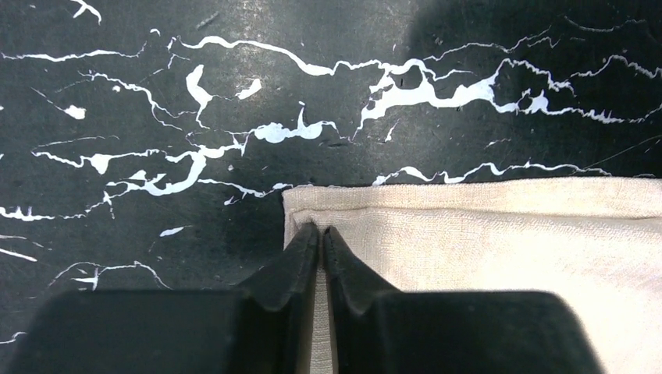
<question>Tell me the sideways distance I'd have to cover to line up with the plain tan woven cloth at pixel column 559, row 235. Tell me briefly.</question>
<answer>Around 4.4 inches to the right.</answer>
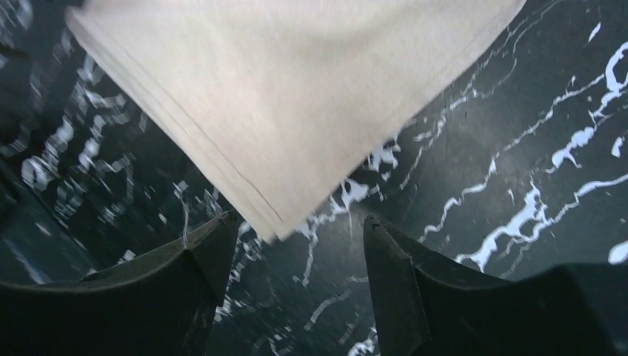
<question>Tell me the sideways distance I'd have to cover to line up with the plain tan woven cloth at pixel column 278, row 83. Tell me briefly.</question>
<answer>Around 0.7 inches to the left.</answer>
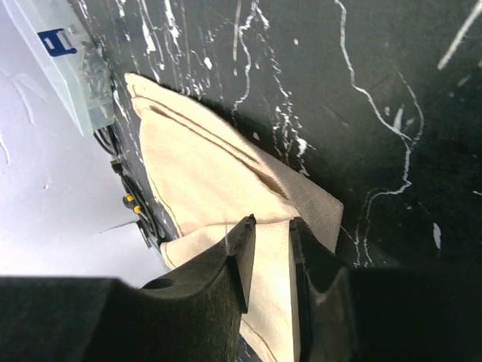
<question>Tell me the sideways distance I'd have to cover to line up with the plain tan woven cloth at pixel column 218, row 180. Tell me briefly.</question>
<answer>Around 1.6 inches to the left.</answer>
